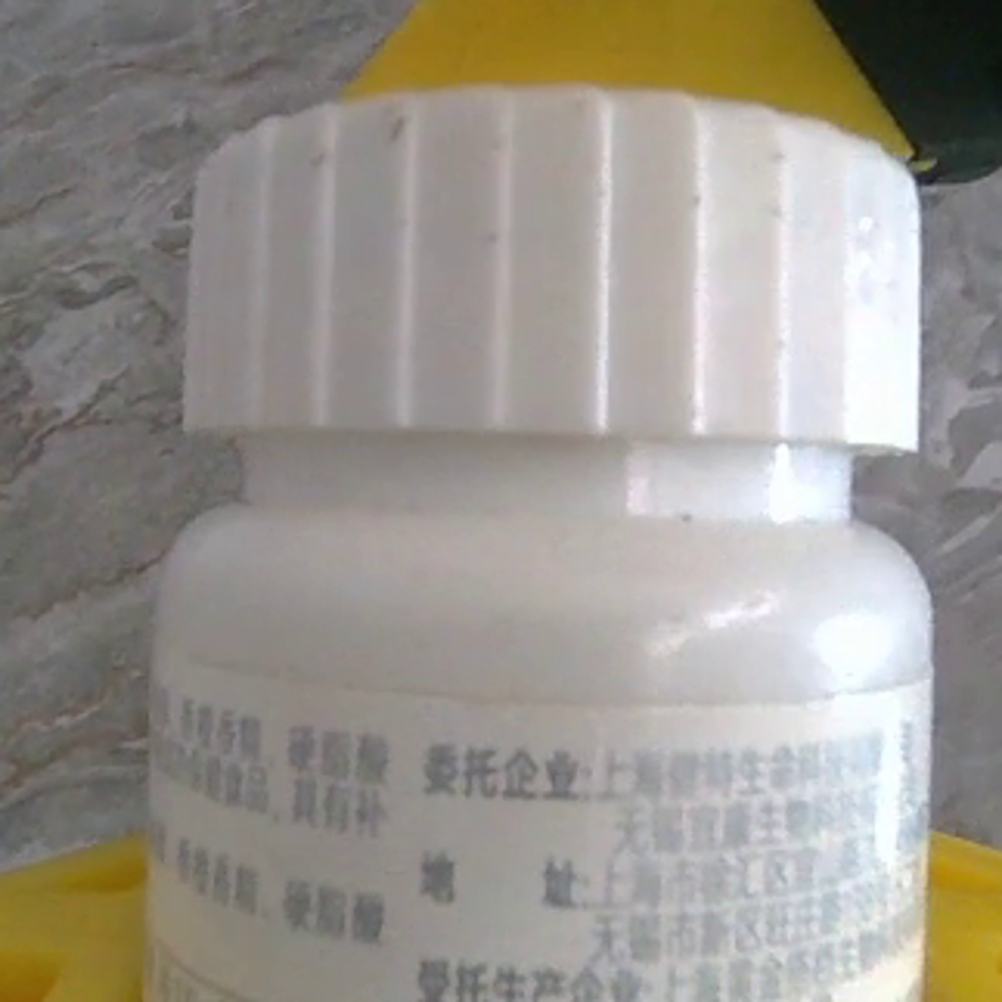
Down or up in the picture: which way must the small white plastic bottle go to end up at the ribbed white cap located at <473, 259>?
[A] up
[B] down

A

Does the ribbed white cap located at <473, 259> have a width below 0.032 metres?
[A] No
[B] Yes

B

